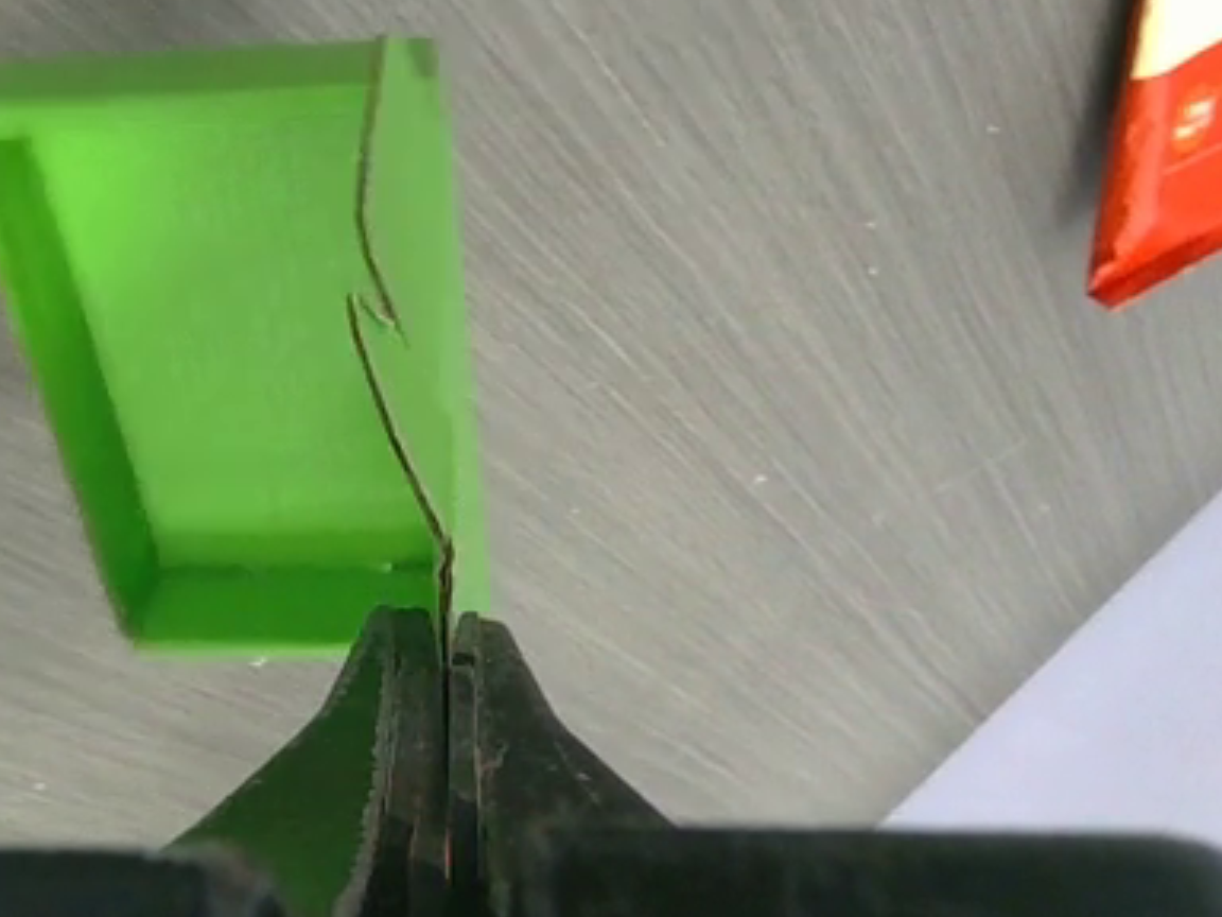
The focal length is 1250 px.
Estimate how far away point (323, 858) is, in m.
0.078
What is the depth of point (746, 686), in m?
0.583
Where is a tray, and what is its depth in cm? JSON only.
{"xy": [221, 230], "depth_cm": 21.9}
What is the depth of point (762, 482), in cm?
49.6
